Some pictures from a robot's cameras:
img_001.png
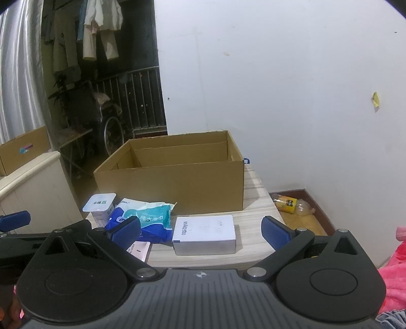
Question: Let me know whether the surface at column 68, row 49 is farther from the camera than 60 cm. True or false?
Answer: true

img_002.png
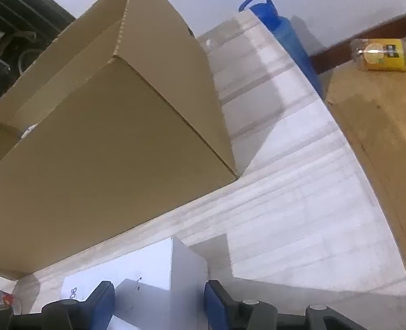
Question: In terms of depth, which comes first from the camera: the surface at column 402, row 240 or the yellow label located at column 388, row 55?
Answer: the surface at column 402, row 240

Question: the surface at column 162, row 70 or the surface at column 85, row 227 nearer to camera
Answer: the surface at column 162, row 70

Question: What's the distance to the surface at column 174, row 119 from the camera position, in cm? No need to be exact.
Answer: ~16 cm

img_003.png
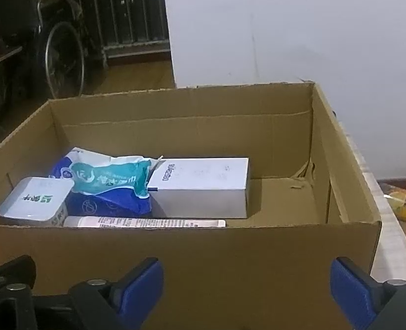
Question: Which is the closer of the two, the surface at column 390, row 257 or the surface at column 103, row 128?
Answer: the surface at column 390, row 257

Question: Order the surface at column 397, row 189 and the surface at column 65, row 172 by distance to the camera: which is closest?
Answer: the surface at column 65, row 172

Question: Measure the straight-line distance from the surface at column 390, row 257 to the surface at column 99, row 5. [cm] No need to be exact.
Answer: ~447 cm

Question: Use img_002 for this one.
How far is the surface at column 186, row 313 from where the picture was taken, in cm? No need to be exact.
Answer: ~12 cm

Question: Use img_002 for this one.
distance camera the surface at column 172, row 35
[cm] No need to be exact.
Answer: ~23 cm

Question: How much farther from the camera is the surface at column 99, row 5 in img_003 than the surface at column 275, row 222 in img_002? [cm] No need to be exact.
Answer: 386 cm

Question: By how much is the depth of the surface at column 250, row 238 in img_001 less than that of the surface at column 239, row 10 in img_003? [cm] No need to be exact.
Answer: 72 cm

